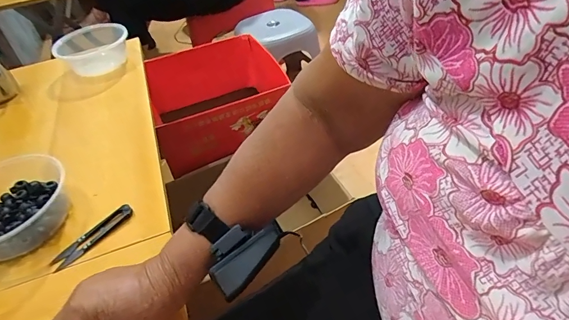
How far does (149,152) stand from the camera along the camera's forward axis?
2.495 ft

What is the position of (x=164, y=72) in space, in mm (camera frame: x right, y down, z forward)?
(-351, -258, 1069)

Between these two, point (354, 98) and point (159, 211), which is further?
point (159, 211)

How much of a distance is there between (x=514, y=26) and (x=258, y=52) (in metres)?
1.054

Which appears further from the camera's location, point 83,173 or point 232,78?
point 232,78

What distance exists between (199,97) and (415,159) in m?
1.022

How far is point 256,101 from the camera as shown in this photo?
885 millimetres

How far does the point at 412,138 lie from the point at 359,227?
0.202 meters

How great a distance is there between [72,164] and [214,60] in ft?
1.943

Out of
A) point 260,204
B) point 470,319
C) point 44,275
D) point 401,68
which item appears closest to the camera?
point 470,319

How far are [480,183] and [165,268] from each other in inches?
10.26

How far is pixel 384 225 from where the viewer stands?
363 millimetres

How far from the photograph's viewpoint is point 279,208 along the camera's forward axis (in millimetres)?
360

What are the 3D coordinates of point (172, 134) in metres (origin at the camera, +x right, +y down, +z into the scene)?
(-0.258, -0.059, 0.844)

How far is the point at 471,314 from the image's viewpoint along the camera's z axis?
0.213 metres

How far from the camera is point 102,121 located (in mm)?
695

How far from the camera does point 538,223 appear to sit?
17.6 cm

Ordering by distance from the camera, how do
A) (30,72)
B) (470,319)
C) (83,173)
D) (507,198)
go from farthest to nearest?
(30,72), (83,173), (470,319), (507,198)

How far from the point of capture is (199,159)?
0.914 meters

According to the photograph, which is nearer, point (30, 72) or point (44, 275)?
point (44, 275)

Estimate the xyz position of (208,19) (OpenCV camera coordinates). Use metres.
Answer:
(-0.317, -0.589, 1.518)

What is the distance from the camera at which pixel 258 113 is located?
0.922 metres

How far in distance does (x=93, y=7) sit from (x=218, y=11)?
0.729 m
